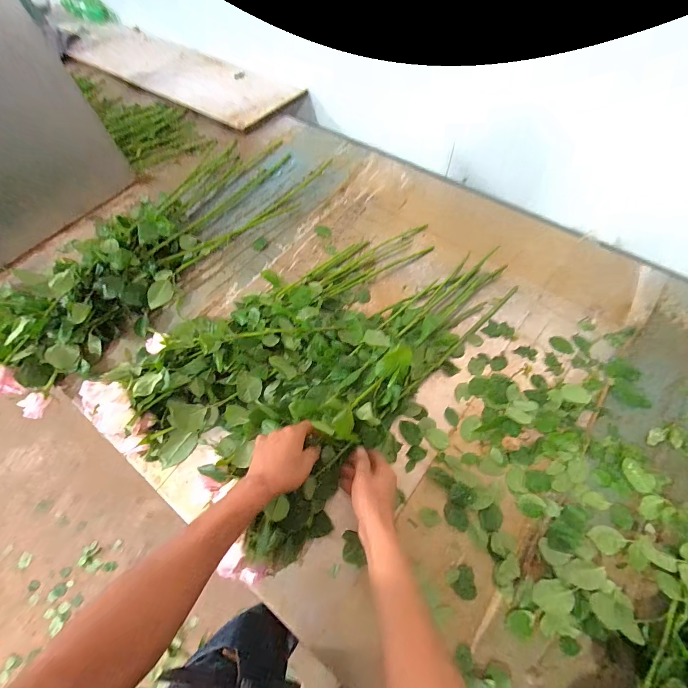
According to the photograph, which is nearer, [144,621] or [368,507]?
[144,621]

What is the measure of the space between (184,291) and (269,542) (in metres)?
0.553

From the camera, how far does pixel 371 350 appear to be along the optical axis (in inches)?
24.90

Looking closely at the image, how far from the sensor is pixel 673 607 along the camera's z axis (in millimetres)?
462

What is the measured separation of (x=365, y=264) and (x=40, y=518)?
1.487m

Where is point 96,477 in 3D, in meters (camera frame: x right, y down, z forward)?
(-0.975, 0.527, 1.331)

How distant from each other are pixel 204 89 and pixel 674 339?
57.07 inches

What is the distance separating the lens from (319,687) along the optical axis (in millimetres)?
1026

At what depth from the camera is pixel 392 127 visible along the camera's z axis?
1067 mm

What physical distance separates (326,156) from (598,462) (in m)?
0.957

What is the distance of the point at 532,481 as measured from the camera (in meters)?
0.564

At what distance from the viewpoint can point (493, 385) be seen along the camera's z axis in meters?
0.642

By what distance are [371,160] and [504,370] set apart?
2.228 ft

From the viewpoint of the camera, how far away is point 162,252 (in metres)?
0.766

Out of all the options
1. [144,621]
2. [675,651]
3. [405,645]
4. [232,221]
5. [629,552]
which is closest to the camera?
[144,621]

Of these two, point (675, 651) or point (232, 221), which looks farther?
point (232, 221)

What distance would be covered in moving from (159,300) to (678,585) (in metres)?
0.993

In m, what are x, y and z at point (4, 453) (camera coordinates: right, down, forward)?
(-1.351, 0.435, 1.345)

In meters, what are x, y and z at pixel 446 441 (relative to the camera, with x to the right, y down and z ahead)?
(0.181, 0.173, 0.599)

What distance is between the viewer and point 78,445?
1335 millimetres

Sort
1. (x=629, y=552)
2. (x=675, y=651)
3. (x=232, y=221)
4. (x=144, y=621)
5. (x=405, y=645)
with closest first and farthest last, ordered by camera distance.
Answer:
(x=144, y=621) → (x=405, y=645) → (x=675, y=651) → (x=629, y=552) → (x=232, y=221)

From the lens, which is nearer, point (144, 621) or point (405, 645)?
point (144, 621)

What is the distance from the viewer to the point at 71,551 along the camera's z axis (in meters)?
1.201
